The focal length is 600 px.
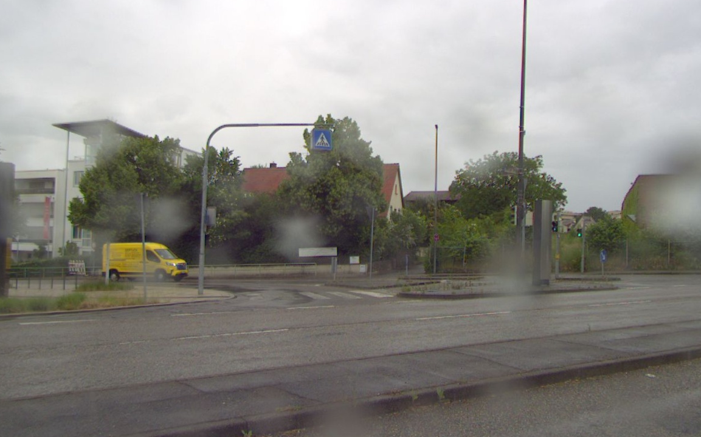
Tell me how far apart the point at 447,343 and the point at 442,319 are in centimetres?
358

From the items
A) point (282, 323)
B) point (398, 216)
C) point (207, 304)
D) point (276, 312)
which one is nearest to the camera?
point (282, 323)

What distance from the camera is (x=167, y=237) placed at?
48172 millimetres

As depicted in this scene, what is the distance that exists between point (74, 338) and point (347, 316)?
5.12 m

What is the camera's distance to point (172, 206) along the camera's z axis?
47.0 metres

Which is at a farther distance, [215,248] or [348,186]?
[215,248]

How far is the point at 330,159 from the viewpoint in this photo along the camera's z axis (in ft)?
146

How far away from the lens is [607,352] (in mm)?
7627

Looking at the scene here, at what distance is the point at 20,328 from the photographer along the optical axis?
9.27 meters

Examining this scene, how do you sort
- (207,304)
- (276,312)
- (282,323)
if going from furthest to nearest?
(207,304)
(276,312)
(282,323)

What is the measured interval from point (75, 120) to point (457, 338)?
218ft

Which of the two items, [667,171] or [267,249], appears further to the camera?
[667,171]

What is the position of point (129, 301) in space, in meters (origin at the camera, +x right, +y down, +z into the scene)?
(-5.54, 1.98, 14.38)

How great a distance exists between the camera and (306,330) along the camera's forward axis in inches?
377

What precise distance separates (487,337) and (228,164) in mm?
60462

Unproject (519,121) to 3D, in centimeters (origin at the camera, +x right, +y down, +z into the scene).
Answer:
(567, -315, 2137)

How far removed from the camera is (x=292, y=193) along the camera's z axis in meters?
43.0

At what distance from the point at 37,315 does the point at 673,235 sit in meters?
40.7

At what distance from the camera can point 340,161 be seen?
4350 cm

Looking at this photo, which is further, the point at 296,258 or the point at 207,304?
the point at 296,258

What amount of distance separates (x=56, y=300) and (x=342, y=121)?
32.8 m

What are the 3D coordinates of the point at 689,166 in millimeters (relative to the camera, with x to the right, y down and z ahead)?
(39192, -5733, 75593)

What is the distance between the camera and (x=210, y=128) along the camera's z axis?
22936 millimetres
